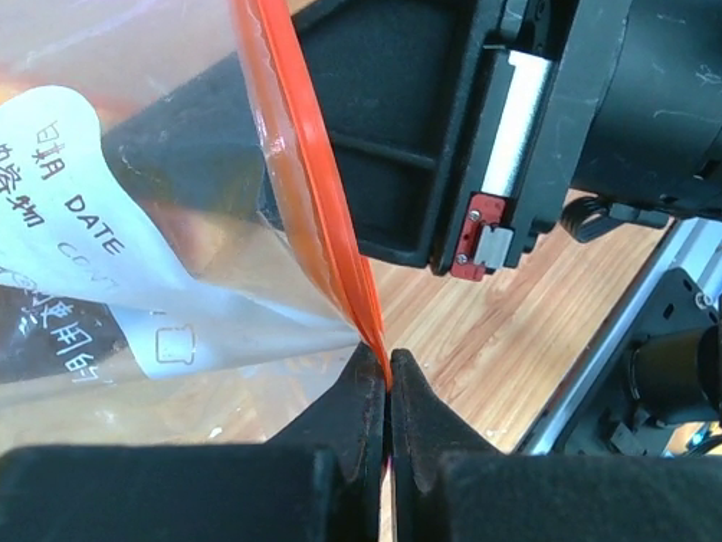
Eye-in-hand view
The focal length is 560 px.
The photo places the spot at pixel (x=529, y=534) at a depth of three centimetres.
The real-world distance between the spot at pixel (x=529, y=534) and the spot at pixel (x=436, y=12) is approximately twelve centimetres.
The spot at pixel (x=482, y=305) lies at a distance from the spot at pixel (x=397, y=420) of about twenty-eight centimetres.
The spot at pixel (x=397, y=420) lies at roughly nine centimetres from the camera.
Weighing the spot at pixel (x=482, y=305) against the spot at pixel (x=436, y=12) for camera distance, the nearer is the spot at pixel (x=436, y=12).
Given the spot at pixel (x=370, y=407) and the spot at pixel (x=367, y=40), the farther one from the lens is the spot at pixel (x=367, y=40).
